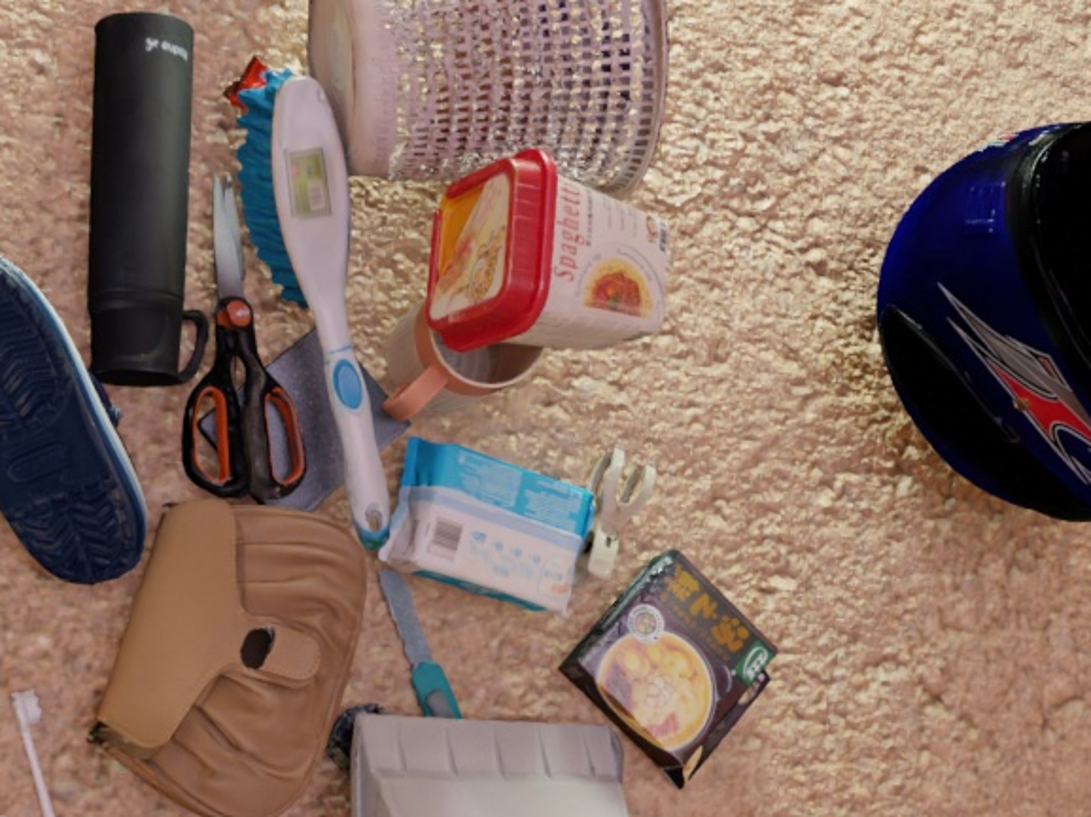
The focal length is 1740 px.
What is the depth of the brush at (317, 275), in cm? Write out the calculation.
Edges: (301, 74), (362, 540)
Real span parallel to the image plane: about 30.9 cm
Span in the image = sqrt((362 - 301)^2 + (540 - 74)^2) = 470 px
Depth = focal length * real span / span in the image = 1740 * 30.9 / 470 = 114.4 cm
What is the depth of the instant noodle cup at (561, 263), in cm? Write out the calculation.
Edges: (430, 250), (668, 250)
Real span parallel to the image plane: about 14.9 cm
Span in the image = 668 - 430 = 238 px
Depth = focal length * real span / span in the image = 1740 * 14.9 / 238 = 108.9 cm
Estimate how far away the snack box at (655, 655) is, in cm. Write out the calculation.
Edges: (610, 602), (735, 724)
Real span parallel to the image plane: about 12.1 cm
Span in the image = sqrt((735 - 610)^2 + (724 - 602)^2) = 175 px
Depth = focal length * real span / span in the image = 1740 * 12.1 / 175 = 120.3 cm
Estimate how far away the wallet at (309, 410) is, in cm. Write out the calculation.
Edges: (205, 487), (369, 373)
Real span parallel to the image plane: about 13.6 cm
Span in the image = sqrt((369 - 205)^2 + (487 - 373)^2) = 200 px
Depth = focal length * real span / span in the image = 1740 * 13.6 / 200 = 118.3 cm
